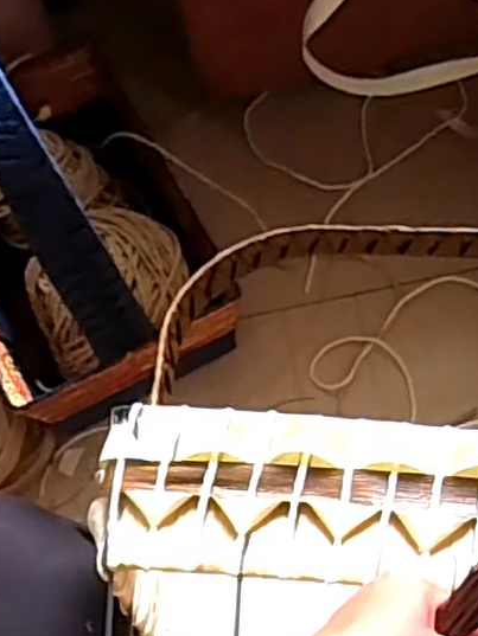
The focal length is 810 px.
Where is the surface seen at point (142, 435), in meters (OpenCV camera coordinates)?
(-0.057, 0.071, 0.489)

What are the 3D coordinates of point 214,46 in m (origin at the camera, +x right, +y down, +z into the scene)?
(-0.028, -0.357, 1.186)

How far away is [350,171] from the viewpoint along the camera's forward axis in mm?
1186

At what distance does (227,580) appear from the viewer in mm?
432

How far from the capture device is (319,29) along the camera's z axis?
87.3cm

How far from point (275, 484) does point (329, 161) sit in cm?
81.1

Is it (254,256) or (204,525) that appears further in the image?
(254,256)

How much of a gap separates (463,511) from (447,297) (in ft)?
2.091

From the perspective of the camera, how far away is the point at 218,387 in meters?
1.024

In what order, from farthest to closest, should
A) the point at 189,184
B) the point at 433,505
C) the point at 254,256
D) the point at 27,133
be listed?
the point at 189,184 → the point at 254,256 → the point at 27,133 → the point at 433,505

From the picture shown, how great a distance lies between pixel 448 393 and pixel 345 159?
37.5cm

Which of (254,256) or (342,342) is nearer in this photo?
(254,256)

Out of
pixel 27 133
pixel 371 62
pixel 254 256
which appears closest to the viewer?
pixel 27 133

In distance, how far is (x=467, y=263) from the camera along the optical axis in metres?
1.039

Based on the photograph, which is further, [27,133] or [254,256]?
[254,256]

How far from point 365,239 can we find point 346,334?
0.326m

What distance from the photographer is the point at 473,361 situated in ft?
3.365

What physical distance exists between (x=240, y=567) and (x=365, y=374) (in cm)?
60.0

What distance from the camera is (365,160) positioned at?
1172mm

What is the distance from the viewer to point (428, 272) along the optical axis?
1072 mm

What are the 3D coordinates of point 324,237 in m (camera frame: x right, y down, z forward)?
(0.078, -0.069, 0.744)

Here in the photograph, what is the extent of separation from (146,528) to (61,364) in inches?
22.00

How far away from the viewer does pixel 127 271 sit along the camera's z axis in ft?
3.051
